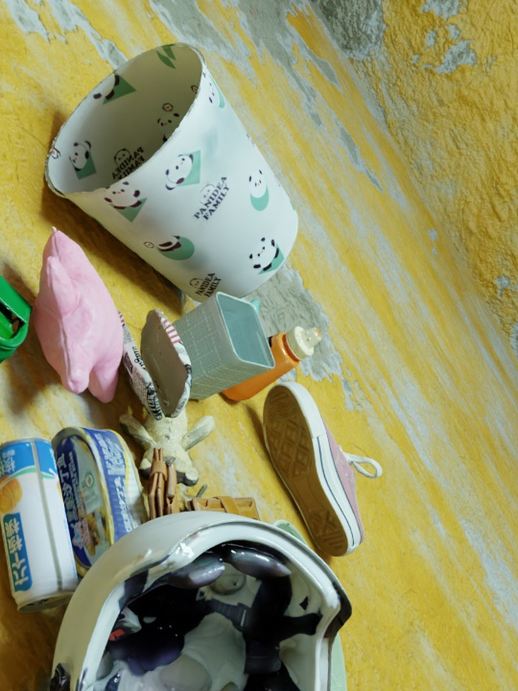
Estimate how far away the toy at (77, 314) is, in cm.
87.5
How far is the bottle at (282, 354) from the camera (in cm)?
112.2
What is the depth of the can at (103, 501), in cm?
78.3
